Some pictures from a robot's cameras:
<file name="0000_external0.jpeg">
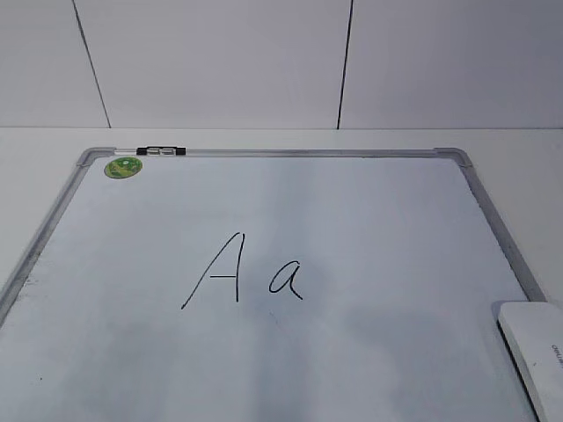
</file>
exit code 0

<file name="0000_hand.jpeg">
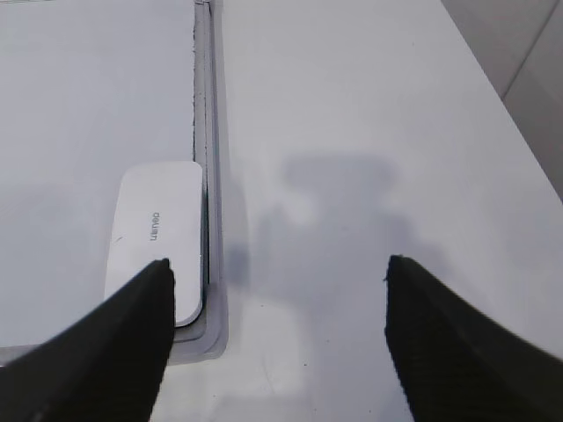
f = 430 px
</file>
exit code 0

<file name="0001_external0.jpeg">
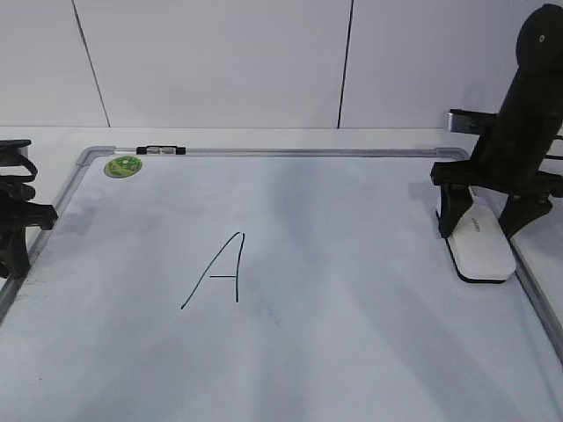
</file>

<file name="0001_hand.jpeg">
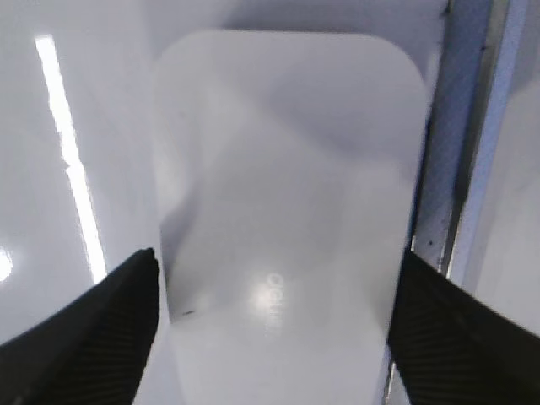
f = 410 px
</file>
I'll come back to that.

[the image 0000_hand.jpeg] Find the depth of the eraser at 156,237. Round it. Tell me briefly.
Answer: Around 29 centimetres.
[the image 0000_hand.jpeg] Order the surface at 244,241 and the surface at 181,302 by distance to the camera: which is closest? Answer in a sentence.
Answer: The surface at 181,302 sits closer.
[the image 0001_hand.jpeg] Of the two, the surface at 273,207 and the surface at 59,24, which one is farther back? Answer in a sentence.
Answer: The surface at 59,24 lies farther out.
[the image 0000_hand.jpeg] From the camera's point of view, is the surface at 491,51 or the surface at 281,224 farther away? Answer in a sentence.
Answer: The surface at 491,51 is farther.
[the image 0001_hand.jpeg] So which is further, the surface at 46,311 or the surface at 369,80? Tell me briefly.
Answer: The surface at 46,311.
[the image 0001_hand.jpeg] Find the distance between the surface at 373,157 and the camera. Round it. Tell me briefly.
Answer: 9 centimetres, roughly.
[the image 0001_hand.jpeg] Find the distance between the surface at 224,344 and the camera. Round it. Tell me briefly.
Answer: Roughly 11 centimetres from the viewpoint.
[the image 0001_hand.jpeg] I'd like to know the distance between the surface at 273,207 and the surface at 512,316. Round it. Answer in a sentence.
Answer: That's roughly 12 centimetres.
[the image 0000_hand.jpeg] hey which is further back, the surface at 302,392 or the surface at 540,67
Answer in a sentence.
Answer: It's the surface at 540,67.
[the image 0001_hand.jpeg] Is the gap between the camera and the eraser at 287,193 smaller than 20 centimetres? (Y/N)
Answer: Y
